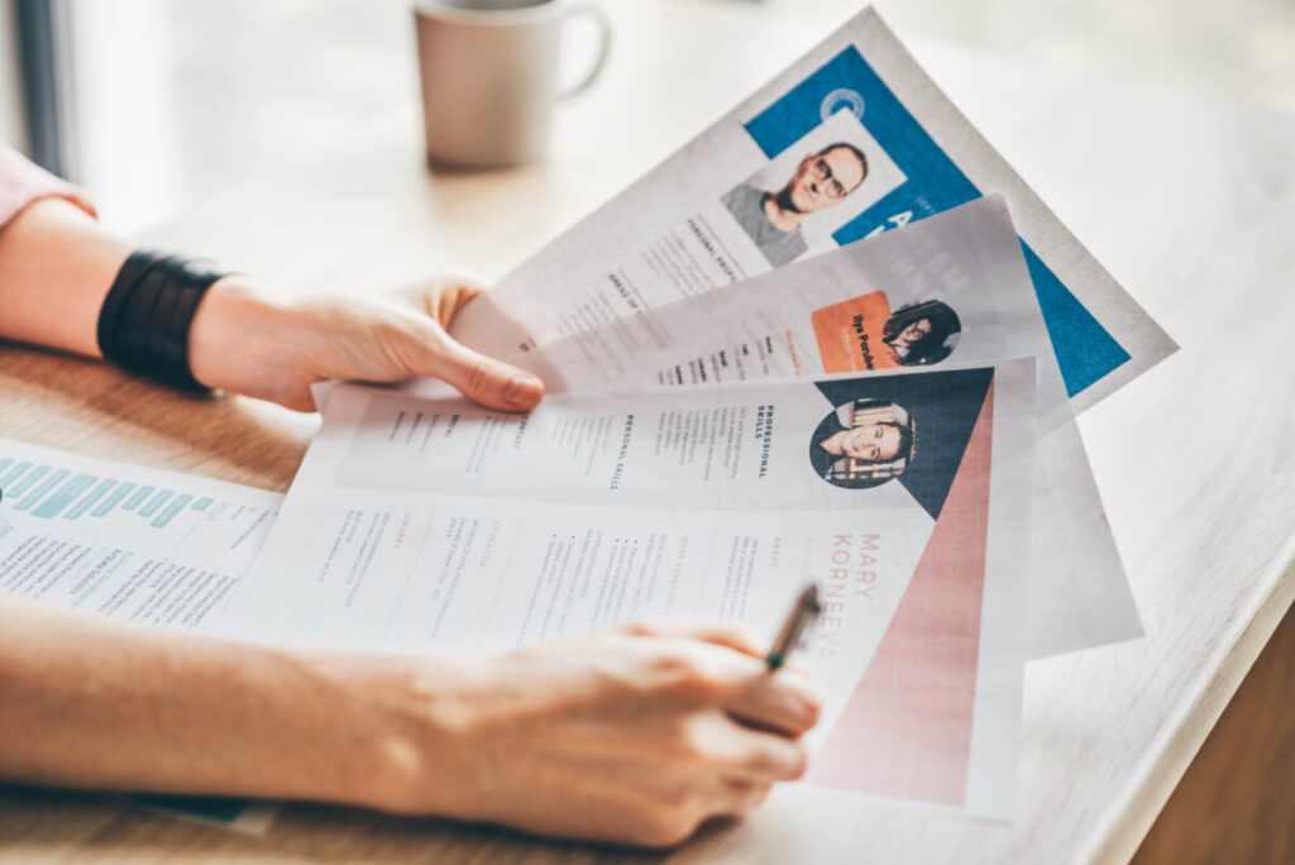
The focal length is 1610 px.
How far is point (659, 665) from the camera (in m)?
0.555
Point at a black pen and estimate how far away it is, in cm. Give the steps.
Location: (794, 627)
Edges: (769, 668), (817, 587)
Span in pixels = √((817 - 769)² + (668 - 587)²) = 94 px
Physical span ≈ 3.2 cm
Distance = focal length · physical span / span in pixels = 1610 · 3.2 / 94 = 54.8 cm
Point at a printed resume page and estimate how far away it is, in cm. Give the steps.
Location: (698, 546)
Edges: (283, 507), (1022, 579)
Span in pixels = √((1022 - 283)² + (579 - 507)²) = 742 px
Physical span ≈ 29.3 cm
Distance = focal length · physical span / span in pixels = 1610 · 29.3 / 742 = 63.6 cm
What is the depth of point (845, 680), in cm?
58.2
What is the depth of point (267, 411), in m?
0.760
